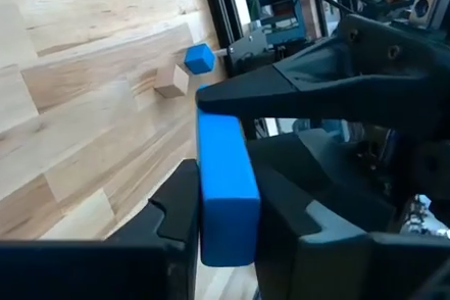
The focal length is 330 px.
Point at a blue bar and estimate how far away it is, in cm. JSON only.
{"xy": [228, 187], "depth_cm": 8.2}
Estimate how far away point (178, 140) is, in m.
0.432
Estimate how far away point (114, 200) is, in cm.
32.8
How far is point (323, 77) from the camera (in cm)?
14.6
